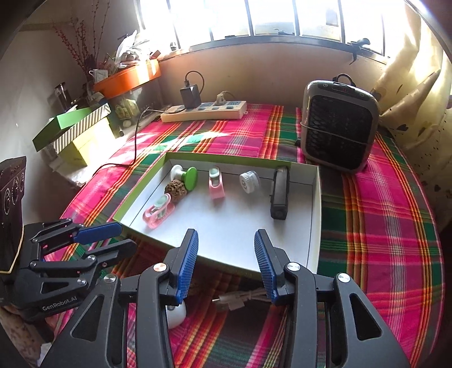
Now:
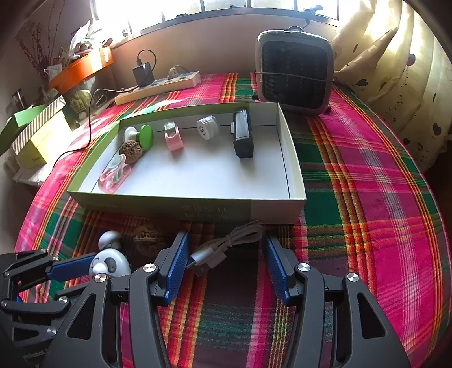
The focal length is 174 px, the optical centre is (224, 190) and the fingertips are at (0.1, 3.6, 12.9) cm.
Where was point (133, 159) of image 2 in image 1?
[177, 199]
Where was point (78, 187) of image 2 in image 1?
[123, 215]
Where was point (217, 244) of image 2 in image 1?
[240, 294]
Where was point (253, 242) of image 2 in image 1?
[267, 301]
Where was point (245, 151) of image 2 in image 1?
[279, 215]
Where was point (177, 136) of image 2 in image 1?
[220, 186]
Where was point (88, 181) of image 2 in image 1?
[132, 209]
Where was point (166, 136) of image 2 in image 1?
[210, 184]
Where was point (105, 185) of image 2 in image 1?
[149, 220]
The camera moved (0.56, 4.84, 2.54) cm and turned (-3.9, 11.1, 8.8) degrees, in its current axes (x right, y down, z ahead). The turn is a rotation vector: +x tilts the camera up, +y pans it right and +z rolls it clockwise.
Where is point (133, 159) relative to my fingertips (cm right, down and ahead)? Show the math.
Same point in image 1: (177, 199)
Lens distortion: too large to triangulate
Depth by eye ≈ 19.1 cm
Right of the camera ≈ -11.2 cm
Down from the camera ≈ -3.7 cm
Offset = (right, down, depth) − fingertips = (-11.2, -3.7, 19.1) − (0.1, 3.6, 12.9) = (-11.3, -7.3, 6.2) cm
Would the fingertips close on that exact spot? no
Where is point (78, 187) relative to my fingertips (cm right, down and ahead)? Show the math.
Same point in image 1: (123, 215)
Lens distortion: too large to triangulate
Depth by eye ≈ 15.6 cm
Right of the camera ≈ -17.8 cm
Down from the camera ≈ -0.3 cm
Offset = (right, down, depth) − fingertips = (-17.8, -0.3, 15.6) − (0.1, 3.6, 12.9) = (-17.9, -3.9, 2.7) cm
Would the fingertips close on that exact spot? no
